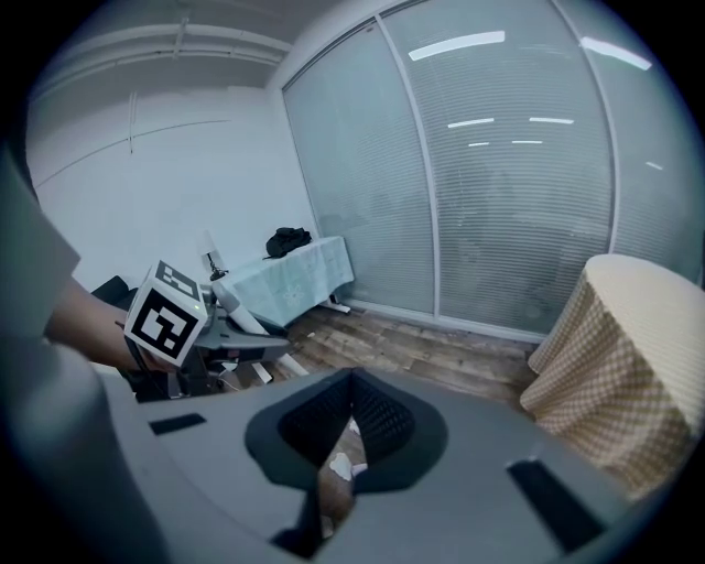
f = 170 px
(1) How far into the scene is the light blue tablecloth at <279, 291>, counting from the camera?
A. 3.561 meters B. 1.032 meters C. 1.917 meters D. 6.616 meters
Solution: B.
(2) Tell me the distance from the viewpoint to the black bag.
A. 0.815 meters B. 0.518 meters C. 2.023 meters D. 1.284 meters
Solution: D.
